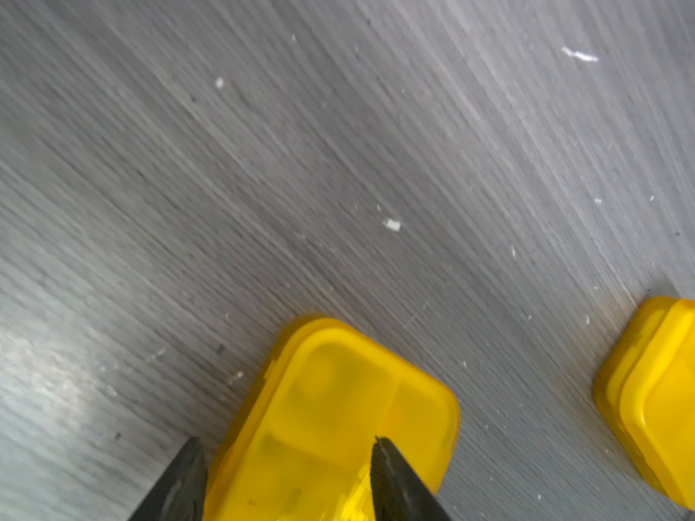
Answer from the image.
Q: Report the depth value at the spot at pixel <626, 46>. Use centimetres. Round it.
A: 17 centimetres
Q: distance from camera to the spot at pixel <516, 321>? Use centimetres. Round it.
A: 15 centimetres
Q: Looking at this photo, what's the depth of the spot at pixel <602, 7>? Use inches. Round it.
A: 6 inches
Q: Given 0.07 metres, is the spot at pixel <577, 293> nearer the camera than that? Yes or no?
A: no
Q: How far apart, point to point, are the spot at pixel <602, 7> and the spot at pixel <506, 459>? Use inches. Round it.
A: 7 inches
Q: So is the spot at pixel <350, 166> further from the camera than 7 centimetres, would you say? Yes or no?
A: yes
